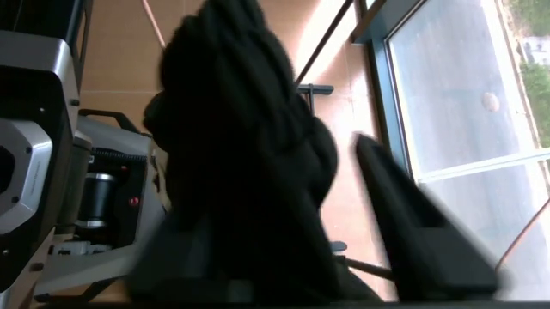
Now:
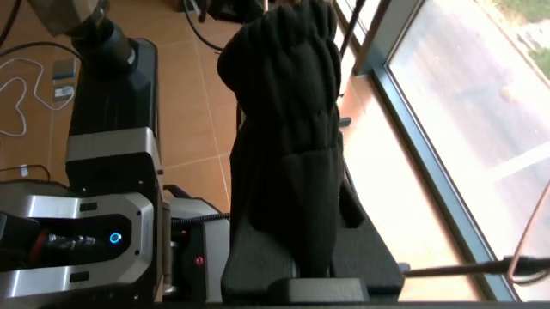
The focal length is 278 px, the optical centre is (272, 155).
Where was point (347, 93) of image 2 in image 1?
[338, 59]
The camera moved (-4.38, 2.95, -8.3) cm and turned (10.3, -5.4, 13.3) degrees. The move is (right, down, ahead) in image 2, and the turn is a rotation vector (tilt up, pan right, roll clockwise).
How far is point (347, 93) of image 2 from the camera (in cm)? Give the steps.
Same point in image 1: (338, 59)
Lens distortion: small
With the camera's turn undone = (338, 59) rotated by (-10.3, 5.4, -13.3) degrees = (344, 95)
Parallax in x = 344 − 347 = -3 px, too small to triangulate
Depth ≈ 153.7 cm
